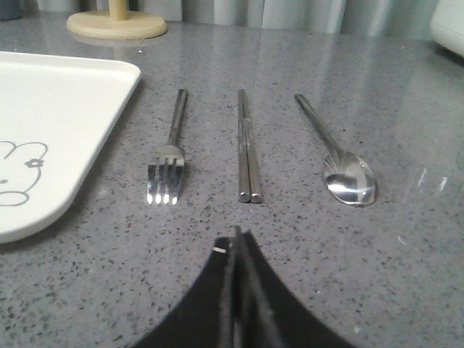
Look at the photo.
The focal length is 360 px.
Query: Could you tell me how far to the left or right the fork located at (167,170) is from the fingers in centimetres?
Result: 4.4 left
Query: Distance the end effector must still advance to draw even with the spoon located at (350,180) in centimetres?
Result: 13.6
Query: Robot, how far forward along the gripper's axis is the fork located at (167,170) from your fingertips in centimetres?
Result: 11.3
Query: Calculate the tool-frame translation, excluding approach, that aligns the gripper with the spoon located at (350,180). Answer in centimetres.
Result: 8.1 right / 2.8 down
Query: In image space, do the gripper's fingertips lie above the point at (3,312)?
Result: yes
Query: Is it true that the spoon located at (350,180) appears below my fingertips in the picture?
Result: no
